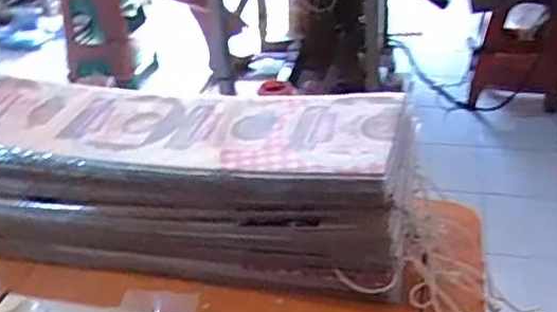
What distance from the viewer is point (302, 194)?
1.540 feet

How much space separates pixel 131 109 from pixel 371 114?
22.5cm

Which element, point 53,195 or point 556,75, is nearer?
point 53,195

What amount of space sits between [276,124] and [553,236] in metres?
1.517

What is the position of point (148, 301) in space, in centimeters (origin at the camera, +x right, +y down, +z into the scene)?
(-10.6, 12.0, 50.4)

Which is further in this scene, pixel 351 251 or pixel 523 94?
pixel 523 94

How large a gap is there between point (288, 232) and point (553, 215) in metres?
1.607

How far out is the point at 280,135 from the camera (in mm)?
508

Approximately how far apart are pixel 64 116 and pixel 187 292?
0.674ft

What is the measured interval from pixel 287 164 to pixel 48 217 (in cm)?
23.6

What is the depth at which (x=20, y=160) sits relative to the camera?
547 millimetres

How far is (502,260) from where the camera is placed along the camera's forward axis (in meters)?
1.714

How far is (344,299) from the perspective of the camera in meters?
0.528

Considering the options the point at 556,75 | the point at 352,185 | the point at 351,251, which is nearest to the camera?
the point at 352,185

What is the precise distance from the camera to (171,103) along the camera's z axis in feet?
1.920

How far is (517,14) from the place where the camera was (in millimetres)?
2224

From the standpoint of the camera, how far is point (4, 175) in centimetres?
55.7

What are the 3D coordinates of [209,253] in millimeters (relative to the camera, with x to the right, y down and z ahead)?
(-60, 84, 534)

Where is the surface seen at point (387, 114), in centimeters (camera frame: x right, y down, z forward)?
(8.7, -3.3, 51.1)

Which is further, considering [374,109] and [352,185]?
[374,109]

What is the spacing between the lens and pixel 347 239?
493 mm

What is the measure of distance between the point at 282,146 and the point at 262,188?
41 millimetres

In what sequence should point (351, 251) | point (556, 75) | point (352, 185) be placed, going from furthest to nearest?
1. point (556, 75)
2. point (351, 251)
3. point (352, 185)
